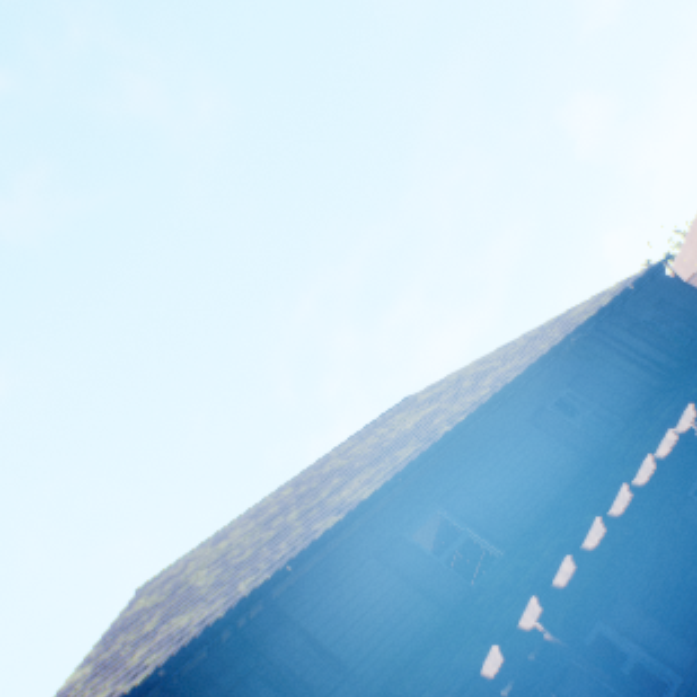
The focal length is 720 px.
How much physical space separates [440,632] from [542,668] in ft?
5.58

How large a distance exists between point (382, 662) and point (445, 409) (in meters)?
7.43

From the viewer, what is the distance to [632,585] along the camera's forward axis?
11888 millimetres

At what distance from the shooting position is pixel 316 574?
38.2 feet

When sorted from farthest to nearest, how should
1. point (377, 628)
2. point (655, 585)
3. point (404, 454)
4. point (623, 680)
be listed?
point (404, 454)
point (655, 585)
point (377, 628)
point (623, 680)

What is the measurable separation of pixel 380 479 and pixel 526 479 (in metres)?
2.91

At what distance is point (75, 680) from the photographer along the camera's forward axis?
11960 millimetres

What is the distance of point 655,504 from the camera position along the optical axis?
13474mm

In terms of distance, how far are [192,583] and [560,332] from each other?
10.6 metres

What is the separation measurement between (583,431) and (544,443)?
3.35 ft

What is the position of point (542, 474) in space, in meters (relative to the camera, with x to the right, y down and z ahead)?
(3.91, 2.57, 13.85)

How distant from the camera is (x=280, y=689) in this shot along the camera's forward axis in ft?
32.9

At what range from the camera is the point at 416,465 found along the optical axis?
43.3 feet

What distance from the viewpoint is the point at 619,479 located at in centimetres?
1251

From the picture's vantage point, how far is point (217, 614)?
10.8 metres

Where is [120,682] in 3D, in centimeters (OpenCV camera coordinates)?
(-318, 479, 1030)

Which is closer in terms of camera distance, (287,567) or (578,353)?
(287,567)

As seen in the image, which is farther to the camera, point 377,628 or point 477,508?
point 477,508

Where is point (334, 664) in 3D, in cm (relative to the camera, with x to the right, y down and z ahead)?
(-18, 474, 1040)

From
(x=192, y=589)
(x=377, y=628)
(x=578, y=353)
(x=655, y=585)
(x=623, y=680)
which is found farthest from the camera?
(x=578, y=353)

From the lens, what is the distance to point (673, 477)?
14121mm

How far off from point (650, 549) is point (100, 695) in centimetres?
949
